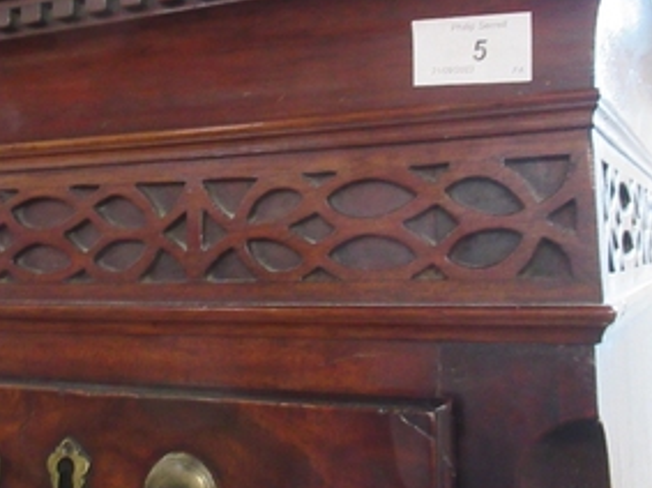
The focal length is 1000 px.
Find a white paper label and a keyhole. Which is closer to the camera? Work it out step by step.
White paper label: at (473, 49), depth: about 41.5 cm
Keyhole: at (67, 486), depth: about 46.5 cm
Comparison: 41.5 < 46.5
Closer: white paper label
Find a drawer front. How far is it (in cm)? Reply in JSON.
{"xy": [247, 450], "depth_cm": 43.1}
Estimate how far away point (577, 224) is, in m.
0.396
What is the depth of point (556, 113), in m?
0.401
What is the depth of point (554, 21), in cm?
40.8
